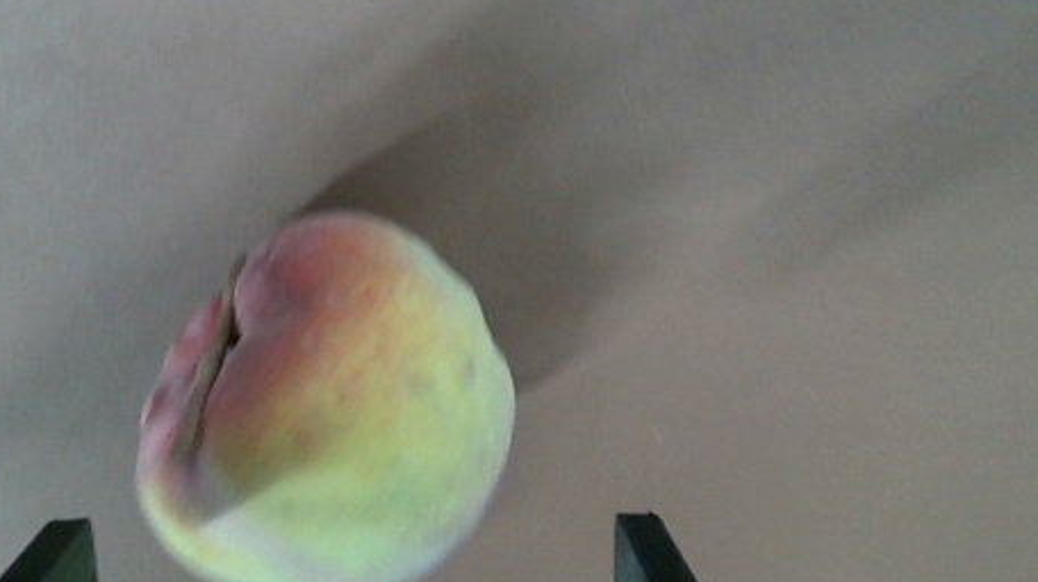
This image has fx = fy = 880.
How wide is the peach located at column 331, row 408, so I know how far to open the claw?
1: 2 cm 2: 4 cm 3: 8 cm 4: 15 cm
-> 3
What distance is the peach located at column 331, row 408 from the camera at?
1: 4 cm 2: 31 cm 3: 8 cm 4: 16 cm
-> 4
